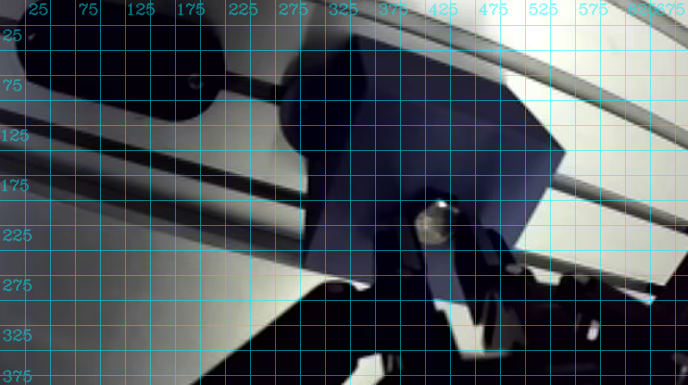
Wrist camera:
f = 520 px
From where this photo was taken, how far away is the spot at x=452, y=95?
18.1 cm
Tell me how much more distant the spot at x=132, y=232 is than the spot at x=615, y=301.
13.4 cm
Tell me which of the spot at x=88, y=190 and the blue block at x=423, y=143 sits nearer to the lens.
The blue block at x=423, y=143
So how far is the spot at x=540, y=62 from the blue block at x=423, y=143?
10.4 cm
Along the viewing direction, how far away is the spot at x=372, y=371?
31.3 cm
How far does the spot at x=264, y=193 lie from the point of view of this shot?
26.2 cm
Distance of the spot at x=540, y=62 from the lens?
23.3 cm
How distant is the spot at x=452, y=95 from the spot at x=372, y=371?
19.8 cm
